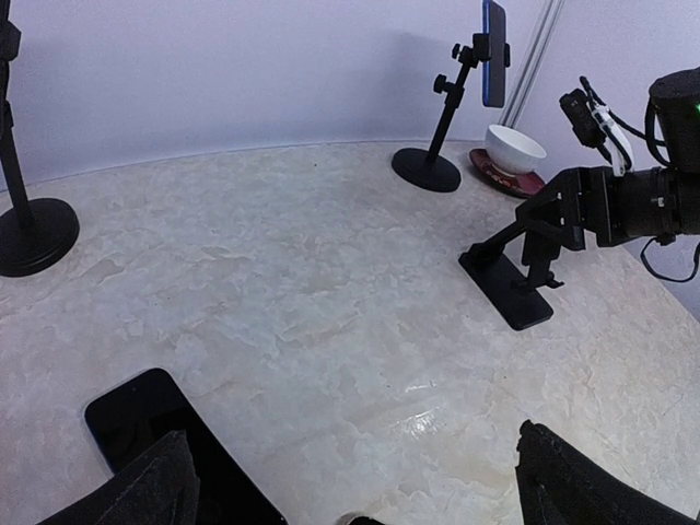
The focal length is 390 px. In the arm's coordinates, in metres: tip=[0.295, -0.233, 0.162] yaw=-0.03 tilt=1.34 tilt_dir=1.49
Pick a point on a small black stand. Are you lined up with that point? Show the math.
Small black stand: pixel (39, 229)
Where the gripper would land if it went straight down: below the picture
Offset right in the picture ≈ -0.291 m
Offset up in the picture ≈ 0.214 m
Picture right, in the arm's axes = (cos(yaw), sin(yaw)) = (cos(-0.03), sin(-0.03)) = (1.000, -0.030)
Picture up, in the arm's axes = (-sin(yaw), cos(yaw)) = (0.030, 1.000)
Move = offset right * picture right + offset up * picture up = -0.291 * (1.000, -0.030) + 0.214 * (0.030, 1.000) = (-0.285, 0.223) m
New position = tip + move = (0.295, -0.233) + (-0.285, 0.223) = (0.010, -0.010) m
Distance to move = sqrt((-0.285)^2 + 0.223^2) = 0.362 m
Lined up (within 0.02 m)? 0.362 >= 0.02, so no
